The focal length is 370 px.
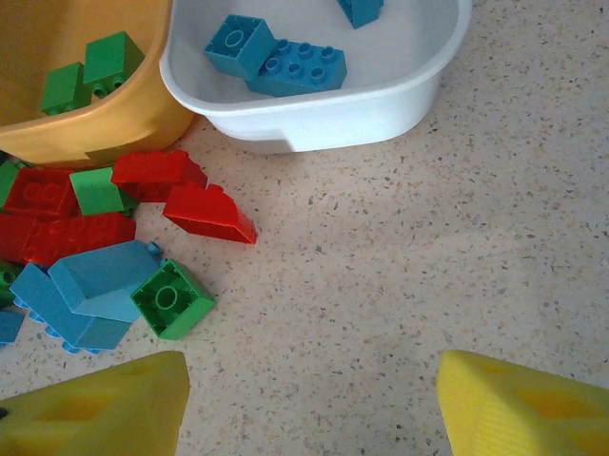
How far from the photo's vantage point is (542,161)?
208 millimetres

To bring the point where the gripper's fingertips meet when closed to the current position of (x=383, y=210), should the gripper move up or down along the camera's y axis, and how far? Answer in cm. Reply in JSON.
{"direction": "up", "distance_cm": 4.7}

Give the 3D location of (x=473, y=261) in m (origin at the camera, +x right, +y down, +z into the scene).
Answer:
(0.089, 0.016, 0.197)

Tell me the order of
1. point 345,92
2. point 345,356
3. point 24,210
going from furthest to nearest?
1. point 24,210
2. point 345,356
3. point 345,92

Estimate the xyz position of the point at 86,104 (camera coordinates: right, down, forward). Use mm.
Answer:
(-172, -100, 288)

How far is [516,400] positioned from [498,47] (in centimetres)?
24.4

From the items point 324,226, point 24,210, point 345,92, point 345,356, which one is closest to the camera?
point 345,92

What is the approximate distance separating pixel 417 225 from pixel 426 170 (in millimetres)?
35

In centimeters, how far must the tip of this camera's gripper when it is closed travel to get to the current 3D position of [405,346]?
11.2

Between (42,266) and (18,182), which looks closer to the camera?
(42,266)

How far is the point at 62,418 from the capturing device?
69mm

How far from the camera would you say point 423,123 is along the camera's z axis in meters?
0.231

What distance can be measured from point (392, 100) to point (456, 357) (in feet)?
0.440

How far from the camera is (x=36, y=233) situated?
0.244m

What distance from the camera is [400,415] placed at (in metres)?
0.180

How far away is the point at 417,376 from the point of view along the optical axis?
0.606 ft

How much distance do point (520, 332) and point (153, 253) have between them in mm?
209

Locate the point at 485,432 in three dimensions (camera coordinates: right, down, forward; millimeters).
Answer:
(34, 38, 70)

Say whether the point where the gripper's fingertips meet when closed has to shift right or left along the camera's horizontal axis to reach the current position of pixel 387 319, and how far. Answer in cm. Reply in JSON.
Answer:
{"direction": "right", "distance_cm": 4.2}

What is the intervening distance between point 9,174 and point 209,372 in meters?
0.213

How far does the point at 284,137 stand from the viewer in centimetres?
21.2

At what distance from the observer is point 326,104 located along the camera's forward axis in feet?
0.568

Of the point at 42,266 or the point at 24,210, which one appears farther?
the point at 24,210

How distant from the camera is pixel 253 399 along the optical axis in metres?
0.197

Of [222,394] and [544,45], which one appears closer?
[222,394]

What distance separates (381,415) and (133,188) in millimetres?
195

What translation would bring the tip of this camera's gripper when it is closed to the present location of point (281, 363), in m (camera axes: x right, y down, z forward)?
(-0.015, 0.037, 0.108)
